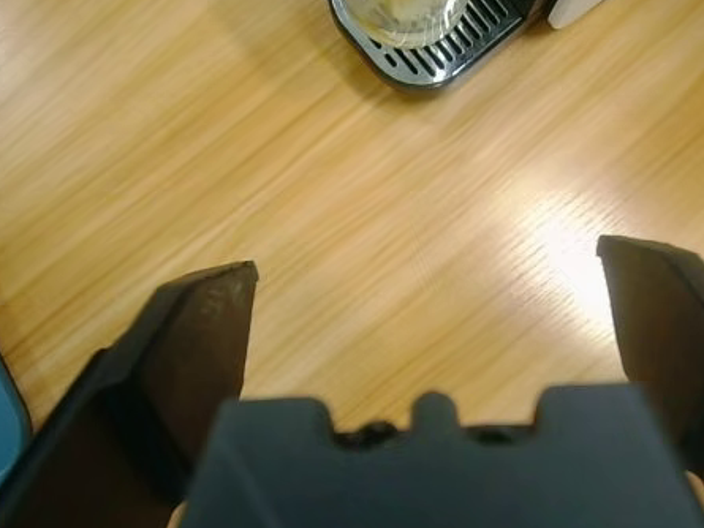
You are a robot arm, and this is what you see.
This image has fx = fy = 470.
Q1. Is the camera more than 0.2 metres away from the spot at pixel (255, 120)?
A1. Yes.

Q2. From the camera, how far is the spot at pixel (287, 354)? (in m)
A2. 0.258 metres.

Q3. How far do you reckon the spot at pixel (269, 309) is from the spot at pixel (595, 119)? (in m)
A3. 0.211 metres.

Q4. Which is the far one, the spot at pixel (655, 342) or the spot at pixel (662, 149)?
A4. The spot at pixel (662, 149).

